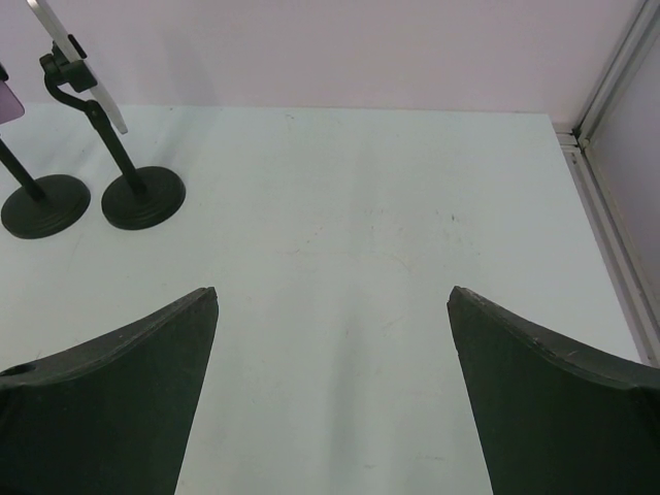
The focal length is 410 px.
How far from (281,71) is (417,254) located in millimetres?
373

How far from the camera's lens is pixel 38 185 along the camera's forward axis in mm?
540

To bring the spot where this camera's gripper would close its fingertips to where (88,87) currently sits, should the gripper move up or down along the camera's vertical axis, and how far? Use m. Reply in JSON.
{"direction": "up", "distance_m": 0.178}

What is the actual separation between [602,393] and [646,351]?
0.469 meters

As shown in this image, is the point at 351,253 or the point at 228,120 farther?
the point at 228,120

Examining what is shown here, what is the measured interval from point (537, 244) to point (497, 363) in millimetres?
432

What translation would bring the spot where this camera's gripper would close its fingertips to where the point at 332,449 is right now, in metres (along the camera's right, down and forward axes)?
(-0.001, 0.162, 0.211)

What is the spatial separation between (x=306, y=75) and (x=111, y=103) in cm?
29.9

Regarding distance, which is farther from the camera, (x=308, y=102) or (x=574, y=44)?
(x=308, y=102)

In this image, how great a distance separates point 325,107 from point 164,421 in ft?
2.085

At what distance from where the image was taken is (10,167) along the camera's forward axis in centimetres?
49.8

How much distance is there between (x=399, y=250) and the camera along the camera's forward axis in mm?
490

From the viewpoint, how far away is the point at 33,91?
2.321ft

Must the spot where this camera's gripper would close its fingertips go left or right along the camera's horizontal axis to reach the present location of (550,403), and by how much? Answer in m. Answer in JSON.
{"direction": "right", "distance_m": 0.044}

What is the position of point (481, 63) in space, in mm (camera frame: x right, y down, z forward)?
(217, -277, 592)

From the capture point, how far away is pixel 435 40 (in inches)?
22.56

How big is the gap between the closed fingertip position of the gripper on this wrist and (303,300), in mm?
308

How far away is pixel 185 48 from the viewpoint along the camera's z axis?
619mm

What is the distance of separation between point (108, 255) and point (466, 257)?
1.454 feet

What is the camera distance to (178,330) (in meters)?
0.114

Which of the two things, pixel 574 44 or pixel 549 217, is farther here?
pixel 574 44

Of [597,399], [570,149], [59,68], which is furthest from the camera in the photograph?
[570,149]

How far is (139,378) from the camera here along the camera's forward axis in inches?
3.62

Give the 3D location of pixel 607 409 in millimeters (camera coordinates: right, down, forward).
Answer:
(43, 25, 63)

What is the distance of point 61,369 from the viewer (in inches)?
2.98

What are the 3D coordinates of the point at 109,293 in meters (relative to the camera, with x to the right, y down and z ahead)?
(-0.265, 0.050, 0.471)

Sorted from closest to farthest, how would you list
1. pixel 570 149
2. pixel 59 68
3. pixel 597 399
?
pixel 597 399
pixel 59 68
pixel 570 149
